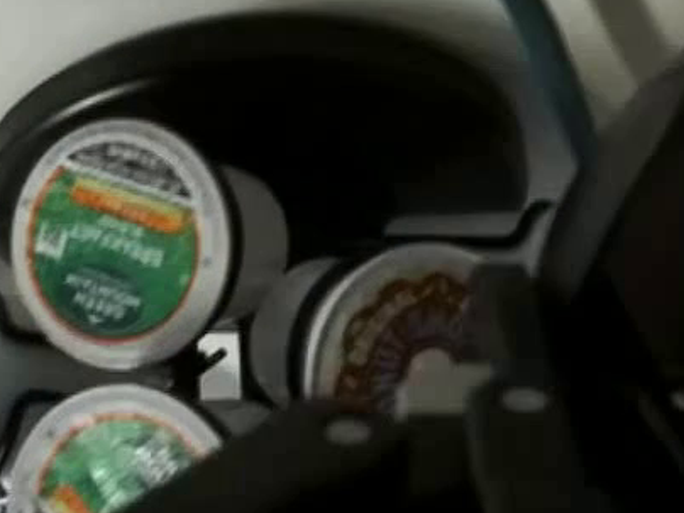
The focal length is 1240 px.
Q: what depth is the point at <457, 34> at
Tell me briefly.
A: Roughly 0.287 meters.
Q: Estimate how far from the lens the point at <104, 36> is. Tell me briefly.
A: The point at <104, 36> sits about 0.278 meters away.
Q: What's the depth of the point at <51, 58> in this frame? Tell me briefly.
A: Maybe 0.284 meters.
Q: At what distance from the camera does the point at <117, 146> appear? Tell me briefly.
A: That's 0.255 meters.
